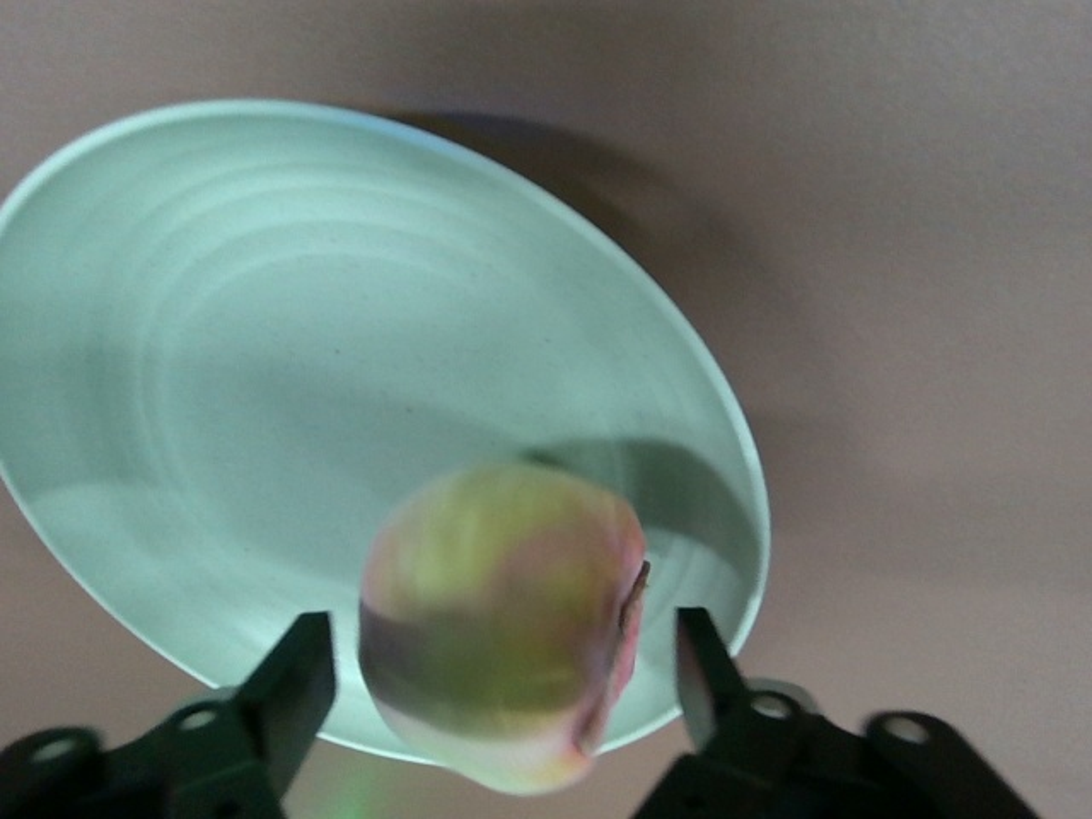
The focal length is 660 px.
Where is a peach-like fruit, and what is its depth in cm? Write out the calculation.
Position in the image: (504, 623)
Edge pixels: (437, 760), (561, 470)
Size in the image = sqrt((561 - 437)^2 + (760 - 470)^2) = 315 px
True size: about 7.0 cm
Depth = focal length * true size / size in the image = 660 * 7.0 / 315 = 14.7 cm
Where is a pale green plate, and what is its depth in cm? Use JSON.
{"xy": [256, 340], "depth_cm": 18.6}
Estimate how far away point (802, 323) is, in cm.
15.9
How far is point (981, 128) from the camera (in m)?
0.132
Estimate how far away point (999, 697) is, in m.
0.208
